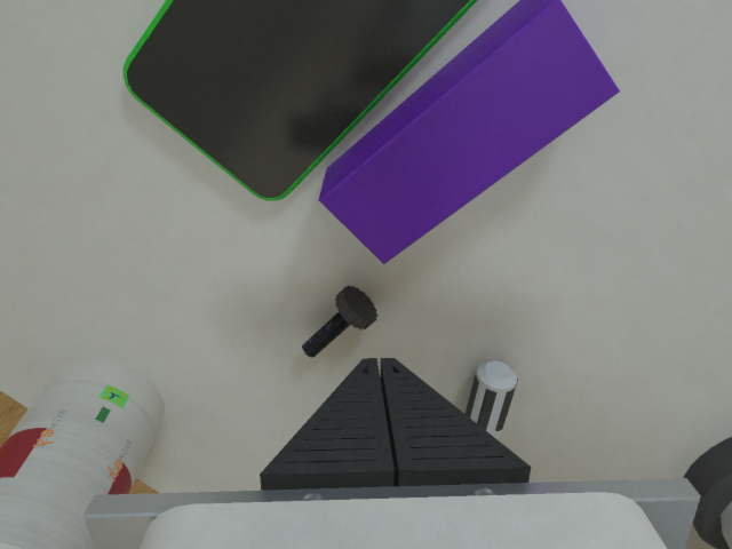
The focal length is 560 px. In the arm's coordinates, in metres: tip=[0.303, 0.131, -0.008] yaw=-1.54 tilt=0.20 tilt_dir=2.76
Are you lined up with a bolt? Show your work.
Bolt: at (350, 312)
Where the gripper would land: (382, 256)
Offset right in the image: about -0.013 m
Offset up in the image: about -0.017 m
Image right, in the arm's axes = (cos(yaw), sin(yaw)) = (cos(-1.54), sin(-1.54)) = (0.031, -1.000)
Image up, in the arm's axes = (-sin(yaw), cos(yaw)) = (1.000, 0.031)
Move = offset right * image right + offset up * image up = -0.013 * (0.031, -1.000) + (-0.017) * (1.000, 0.031) = (-0.017, 0.012) m
Goal = tip + move = (0.303, 0.131) + (-0.017, 0.012) = (0.286, 0.143) m
Distance to move = sqrt((-0.017)^2 + 0.012^2) = 0.021 m
Lined up (within 0.02 m)? 0.021 >= 0.02, so no
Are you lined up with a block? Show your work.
Block: at (467, 127)
Where the gripper would land: (382, 256)
Offset right in the image: about 0.025 m
Offset up in the image: about 0.064 m
Image right, in the arm's axes = (cos(yaw), sin(yaw)) = (cos(-1.54), sin(-1.54)) = (0.031, -1.000)
Image up, in the arm's axes = (-sin(yaw), cos(yaw)) = (1.000, 0.031)
Move = offset right * image right + offset up * image up = 0.025 * (0.031, -1.000) + 0.064 * (1.000, 0.031) = (0.065, -0.023) m
Goal = tip + move = (0.303, 0.131) + (0.065, -0.023) = (0.368, 0.108) m
Distance to move = sqrt(0.065^2 + (-0.023)^2) = 0.069 m
Lined up (within 0.02 m)? 0.069 >= 0.02, so no
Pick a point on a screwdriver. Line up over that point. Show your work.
Screwdriver: at (492, 396)
Where the gripper would land: (382, 256)
Offset right in the image: about 0.050 m
Offset up in the image: about -0.060 m
Image right, in the arm's axes = (cos(yaw), sin(yaw)) = (cos(-1.54), sin(-1.54)) = (0.031, -1.000)
Image up, in the arm's axes = (-sin(yaw), cos(yaw)) = (1.000, 0.031)
Move = offset right * image right + offset up * image up = 0.050 * (0.031, -1.000) + (-0.060) * (1.000, 0.031) = (-0.058, -0.052) m
Goal = tip + move = (0.303, 0.131) + (-0.058, -0.052) = (0.245, 0.079) m
Distance to move = sqrt((-0.058)^2 + (-0.052)^2) = 0.078 m
Lined up before moving (within 0.02 m)? 0.078 >= 0.02, so no
